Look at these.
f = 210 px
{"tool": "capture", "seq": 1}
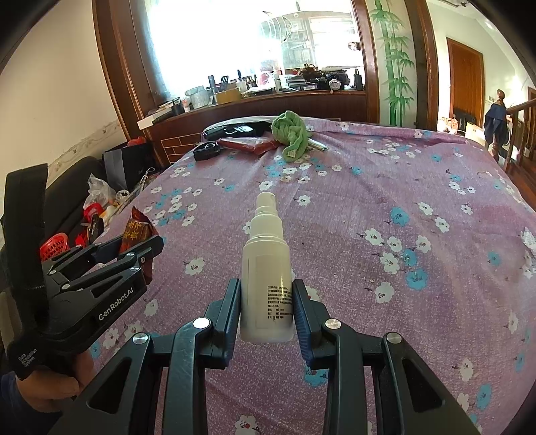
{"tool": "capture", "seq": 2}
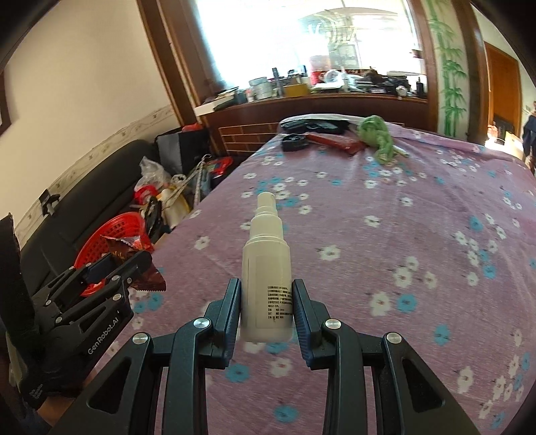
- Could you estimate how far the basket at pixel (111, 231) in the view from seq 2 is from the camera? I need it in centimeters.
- 37.8 centimetres
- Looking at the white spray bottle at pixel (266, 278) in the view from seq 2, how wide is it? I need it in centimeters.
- 2.7 centimetres
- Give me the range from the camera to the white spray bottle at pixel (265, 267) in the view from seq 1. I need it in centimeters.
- 11.0 centimetres
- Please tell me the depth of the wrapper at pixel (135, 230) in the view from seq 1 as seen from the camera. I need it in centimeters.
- 16.9 centimetres
